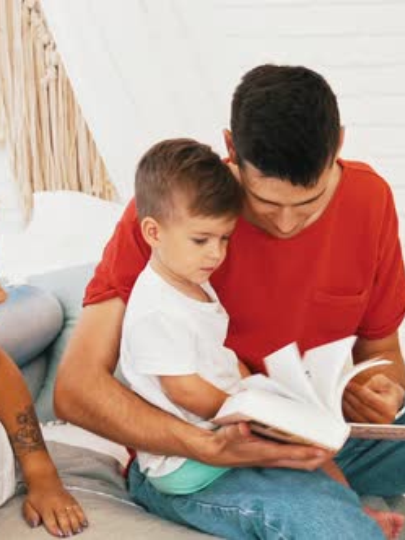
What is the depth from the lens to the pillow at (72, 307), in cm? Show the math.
Opposite edges: (83, 265), (43, 423)
True size parallel to the image plane ≈ 30.1 cm
Apparent size = √((83 − 43)² + (423 − 265)²) = 163 px
Focal length ≈ 1190 px
Distance from the camera = focal length × true size / apparent size = 1190 × 30.1 / 163 = 219.7 cm
